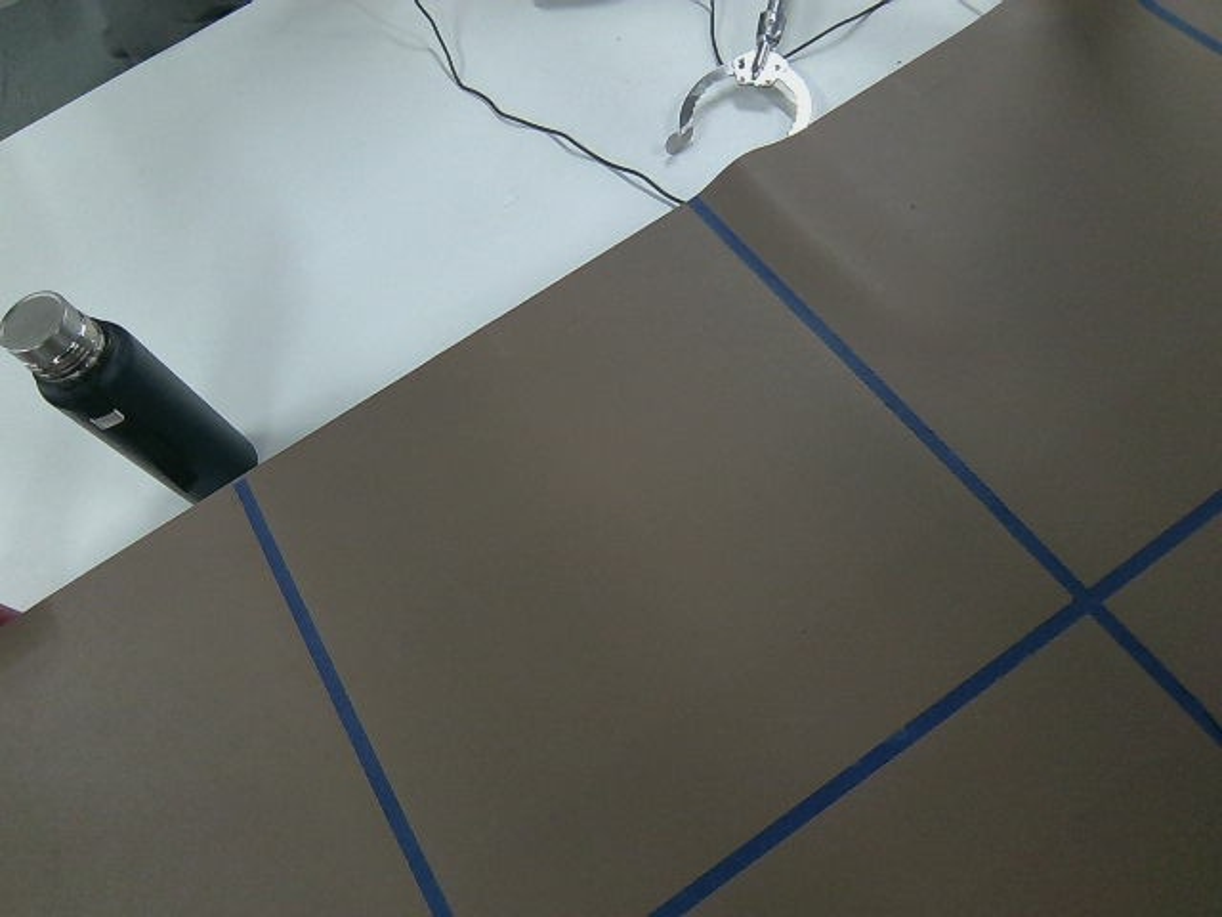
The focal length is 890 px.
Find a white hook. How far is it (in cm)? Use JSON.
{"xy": [747, 71], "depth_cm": 86.9}
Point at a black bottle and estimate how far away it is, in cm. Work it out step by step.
Pixel: (134, 390)
Edges: (93, 433), (157, 357)
Span in pixels = sqrt((157 - 93)**2 + (433 - 357)**2) = 99 px
Physical span ~ 6.9 cm
Depth = focal length * physical span / span in pixels = 890 * 6.9 / 99 = 62.0 cm
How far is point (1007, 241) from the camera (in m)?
0.63
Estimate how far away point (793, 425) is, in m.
0.59
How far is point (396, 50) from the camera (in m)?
0.98
